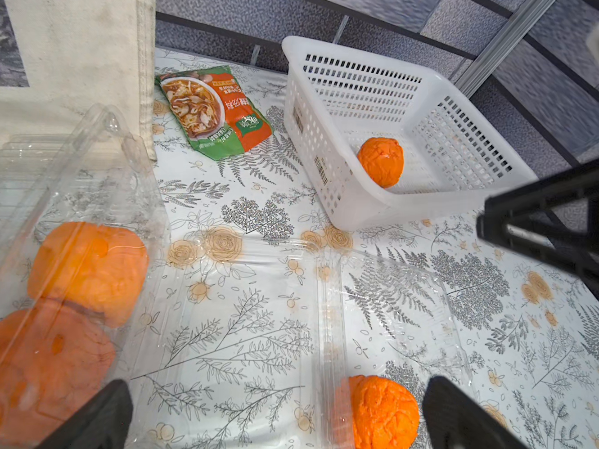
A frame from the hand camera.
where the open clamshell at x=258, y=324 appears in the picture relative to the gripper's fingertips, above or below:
above
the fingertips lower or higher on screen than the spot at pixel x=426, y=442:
higher
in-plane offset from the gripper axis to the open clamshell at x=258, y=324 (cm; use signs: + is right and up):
[-1.4, -11.6]
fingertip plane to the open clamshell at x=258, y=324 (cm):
14.3
